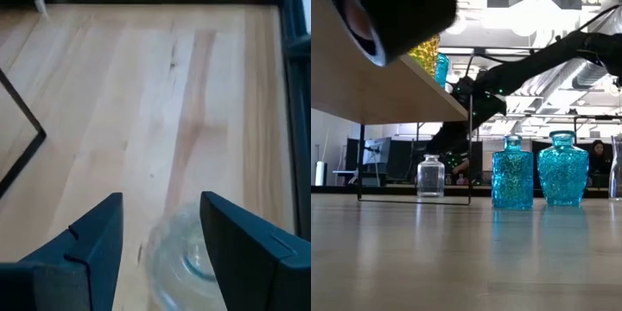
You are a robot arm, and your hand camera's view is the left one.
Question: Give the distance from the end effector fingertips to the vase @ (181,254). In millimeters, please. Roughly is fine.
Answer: I'd put it at 107 mm.

